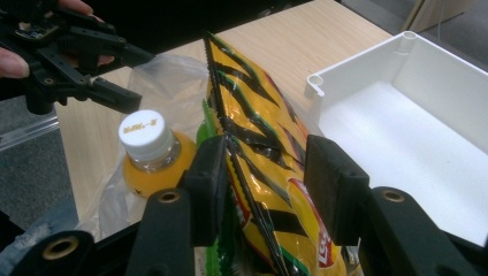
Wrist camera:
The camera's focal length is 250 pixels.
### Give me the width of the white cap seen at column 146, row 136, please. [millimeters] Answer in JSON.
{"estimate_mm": 26}

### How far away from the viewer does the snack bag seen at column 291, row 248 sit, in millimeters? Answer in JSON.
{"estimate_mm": 99}

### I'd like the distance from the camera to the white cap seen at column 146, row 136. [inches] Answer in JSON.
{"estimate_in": 6.0}

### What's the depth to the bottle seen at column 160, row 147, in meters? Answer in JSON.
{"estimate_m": 0.160}

